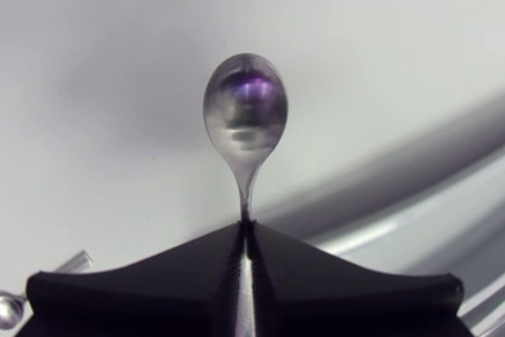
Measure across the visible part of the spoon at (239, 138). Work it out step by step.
True size ≈ 2.2 cm
Opposite edges: (211, 138), (280, 138)
Size in the image = 280 − 211 = 69 px
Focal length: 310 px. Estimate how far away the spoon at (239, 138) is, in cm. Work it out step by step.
Distance from the camera = focal length × true size ÷ size in the image = 310 × 2.2 ÷ 69 = 9.9 cm
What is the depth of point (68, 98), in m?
0.178
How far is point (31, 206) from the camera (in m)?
0.177
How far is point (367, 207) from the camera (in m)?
0.190
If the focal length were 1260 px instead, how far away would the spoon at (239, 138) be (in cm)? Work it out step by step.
Distance from the camera = focal length × true size ÷ size in the image = 1260 × 2.2 ÷ 69 = 40.2 cm
